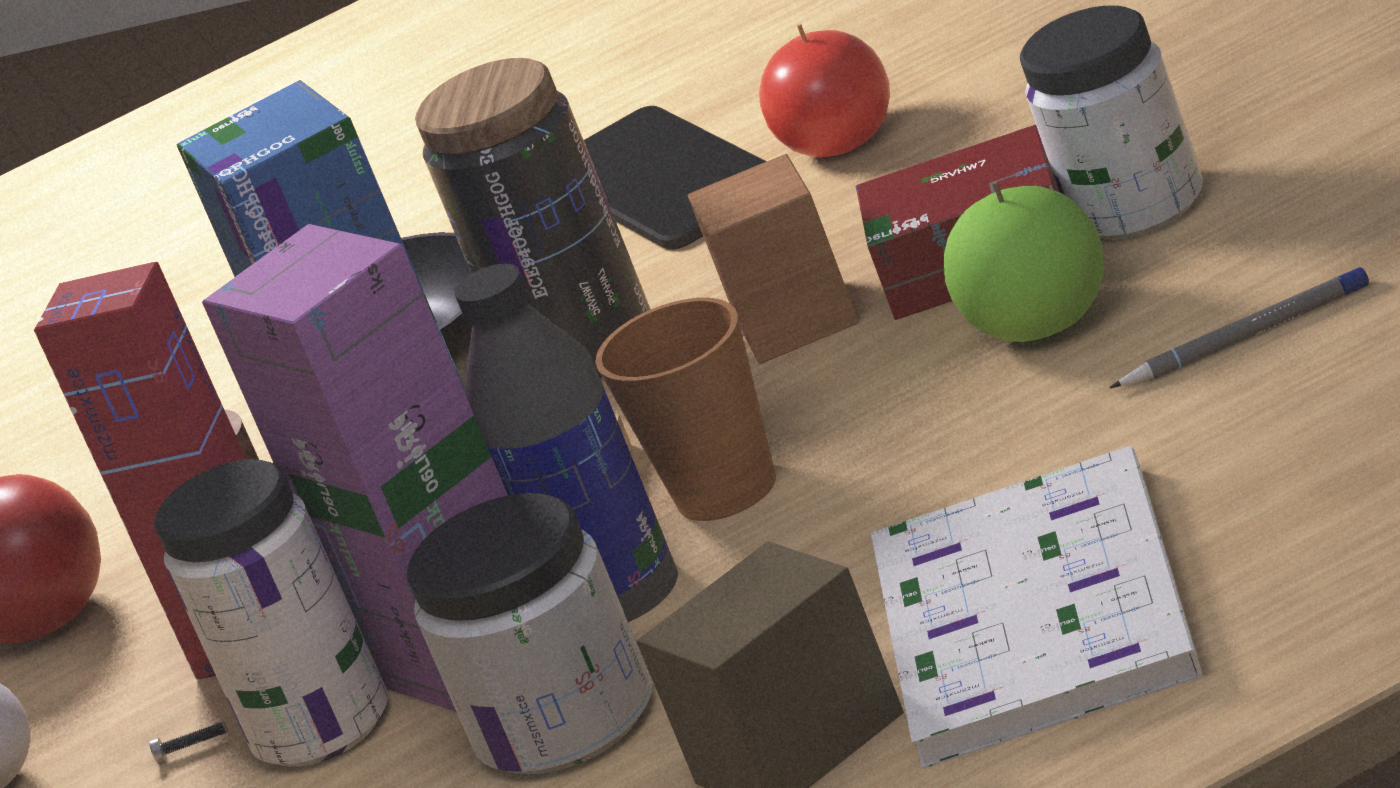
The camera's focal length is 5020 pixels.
Which is further off, pixel x=333, y=49 or the box at x=358, y=421?
a. pixel x=333, y=49 b. the box at x=358, y=421
Answer: a
Which is further off, pixel x=928, y=583 or pixel x=67, y=128?
a. pixel x=928, y=583 b. pixel x=67, y=128
Answer: b
Say the depth of the jar at x=1111, y=121.
a. 5.08 m b. 0.50 m c. 1.09 m d. 2.35 m
Answer: d
From where this photo was taken, how far away is the block at x=773, y=258?
a. 2.38 m b. 5.15 m
Answer: a
